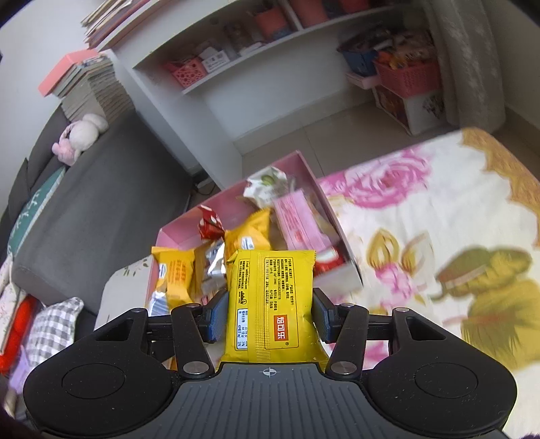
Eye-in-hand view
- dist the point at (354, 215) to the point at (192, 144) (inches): 24.5
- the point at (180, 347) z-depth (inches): 2.6
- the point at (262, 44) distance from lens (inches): 27.4
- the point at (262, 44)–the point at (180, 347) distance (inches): 36.7
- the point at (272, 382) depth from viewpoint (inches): 2.1
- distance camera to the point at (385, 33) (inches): 23.5
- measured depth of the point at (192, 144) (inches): 28.7
